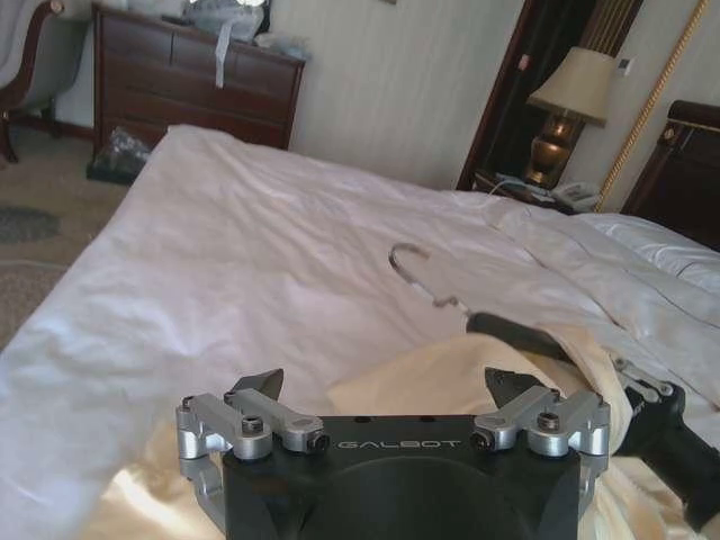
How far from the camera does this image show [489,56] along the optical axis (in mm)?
3481

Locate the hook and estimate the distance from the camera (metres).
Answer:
(402, 272), 0.898 metres

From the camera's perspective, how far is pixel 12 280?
4.998 ft

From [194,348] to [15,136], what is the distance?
3.10 m

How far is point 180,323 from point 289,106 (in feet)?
8.47

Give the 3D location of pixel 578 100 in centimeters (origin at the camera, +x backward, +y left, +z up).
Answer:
(-226.8, -111.5, 90.5)

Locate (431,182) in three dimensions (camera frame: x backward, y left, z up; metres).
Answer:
(-3.879, -0.604, 0.818)

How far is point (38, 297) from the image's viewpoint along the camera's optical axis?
1.48m

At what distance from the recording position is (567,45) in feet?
10.87

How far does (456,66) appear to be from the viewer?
346.0 cm

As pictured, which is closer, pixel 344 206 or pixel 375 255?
pixel 375 255

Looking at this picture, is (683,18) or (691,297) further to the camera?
(683,18)

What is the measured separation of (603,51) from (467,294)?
2.41m

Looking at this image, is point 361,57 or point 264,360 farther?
point 361,57

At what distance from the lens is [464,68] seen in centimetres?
347.9

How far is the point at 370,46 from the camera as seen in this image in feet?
10.65

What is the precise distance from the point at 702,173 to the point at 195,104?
8.828 ft

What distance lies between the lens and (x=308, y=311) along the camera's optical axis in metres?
0.67
